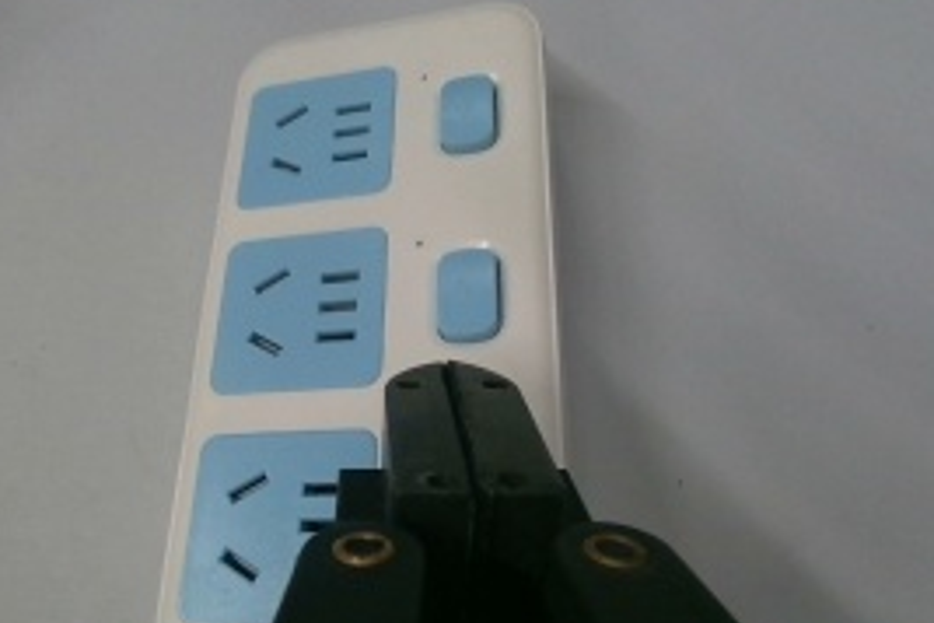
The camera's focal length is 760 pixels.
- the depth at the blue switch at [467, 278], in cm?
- ~13.9 cm.
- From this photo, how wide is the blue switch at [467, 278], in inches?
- ~0.4 in.
